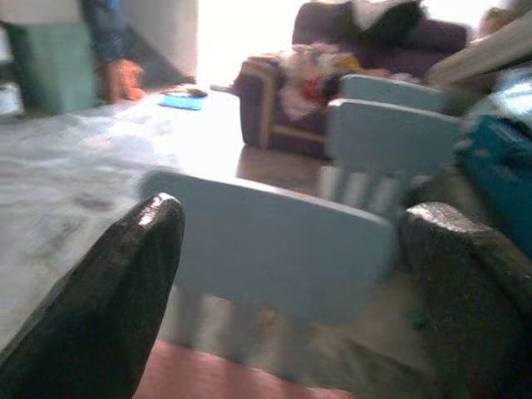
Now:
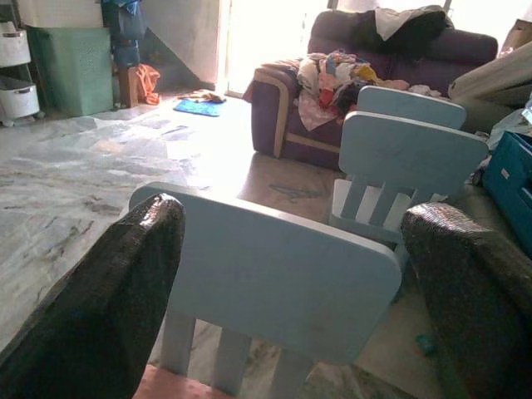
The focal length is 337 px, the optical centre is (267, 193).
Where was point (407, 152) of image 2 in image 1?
[391, 136]
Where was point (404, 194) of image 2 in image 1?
[389, 176]
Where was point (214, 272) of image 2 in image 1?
[220, 248]
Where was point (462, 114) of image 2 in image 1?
[441, 99]
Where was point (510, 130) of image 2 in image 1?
[485, 113]
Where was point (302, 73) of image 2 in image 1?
[287, 64]
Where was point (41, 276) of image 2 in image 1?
[37, 272]
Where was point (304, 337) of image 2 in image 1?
[306, 304]
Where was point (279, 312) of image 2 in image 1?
[282, 282]
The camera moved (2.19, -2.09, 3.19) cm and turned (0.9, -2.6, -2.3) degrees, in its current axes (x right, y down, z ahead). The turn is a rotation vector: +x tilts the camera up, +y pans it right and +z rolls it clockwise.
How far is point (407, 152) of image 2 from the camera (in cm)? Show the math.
Match in image 1: (391, 136)
Lens distortion: small
Without the rotation = (391, 136) rotated by (-0.9, 2.6, 2.3) degrees = (410, 146)
Disparity in y = 146 - 152 = -6 px, too small to triangulate
Depth ≈ 89.3 cm
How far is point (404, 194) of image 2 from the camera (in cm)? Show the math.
Match in image 1: (389, 176)
Lens distortion: small
Without the rotation = (389, 176) rotated by (-0.9, 2.6, 2.3) degrees = (407, 186)
Disparity in y = 186 - 194 = -8 px, too small to triangulate
Depth ≈ 101.8 cm
